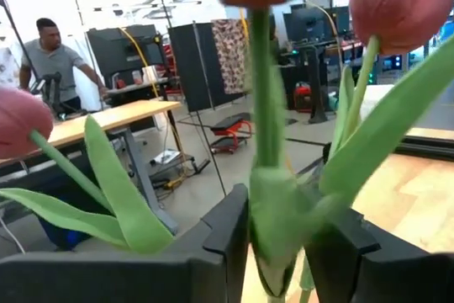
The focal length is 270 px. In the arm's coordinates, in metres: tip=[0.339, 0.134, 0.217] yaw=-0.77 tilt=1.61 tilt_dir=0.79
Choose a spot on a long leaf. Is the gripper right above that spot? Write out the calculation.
Long leaf: at (374, 140)
Going straight down, the gripper lands: below the image
Gap right in the image ≈ 0.035 m
Gap up in the image ≈ -0.013 m (as if seen from straight overhead; perspective puts the point's pixel above the landing spot)
Image right, in the arm's axes = (cos(yaw), sin(yaw)) = (cos(-0.77), sin(-0.77)) = (0.718, -0.696)
Image up, in the arm's axes = (-sin(yaw), cos(yaw)) = (0.696, 0.718)
Move = gap right × image right + gap up × image up = 0.035 × (0.718, -0.696) + (-0.013) × (0.696, 0.718) = (0.016, -0.034) m
Goal = tip + move = (0.339, 0.134) + (0.016, -0.034) = (0.355, 0.100) m
Length of the move = √(0.016² + (-0.034)²) = 0.038 m
Lined up (within 0.02 m)? 0.038 ≥ 0.02, so no
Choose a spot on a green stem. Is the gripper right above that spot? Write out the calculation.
Green stem: at (372, 47)
Going straight down, the gripper lands: below the image
Gap right in the image ≈ 0.052 m
Gap up in the image ≈ 0.025 m
Image right, in the arm's axes = (cos(yaw), sin(yaw)) = (cos(-0.77), sin(-0.77)) = (0.718, -0.696)
Image up, in the arm's axes = (-sin(yaw), cos(yaw)) = (0.696, 0.718)
Move = gap right × image right + gap up × image up = 0.052 × (0.718, -0.696) + 0.025 × (0.696, 0.718) = (0.055, -0.018) m
Goal = tip + move = (0.339, 0.134) + (0.055, -0.018) = (0.394, 0.116) m
Length of the move = √(0.055² + (-0.018)²) = 0.058 m
Lined up (within 0.02 m)? 0.058 ≥ 0.02, so no
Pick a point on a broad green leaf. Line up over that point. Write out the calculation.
Broad green leaf: at (148, 236)
Going straight down, the gripper lands: below the image
Gap right in the image ≈ -0.057 m
Gap up in the image ≈ 0.004 m
Image right, in the arm's axes = (cos(yaw), sin(yaw)) = (cos(-0.77), sin(-0.77)) = (0.718, -0.696)
Image up, in the arm's axes = (-sin(yaw), cos(yaw)) = (0.696, 0.718)
Move = gap right × image right + gap up × image up = -0.057 × (0.718, -0.696) + 0.004 × (0.696, 0.718) = (-0.038, 0.043) m
Goal = tip + move = (0.339, 0.134) + (-0.038, 0.043) = (0.301, 0.177) m
Length of the move = √((-0.038)² + 0.043²) = 0.057 m
Lined up already (within 0.02 m)? 0.057 ≥ 0.02, so no
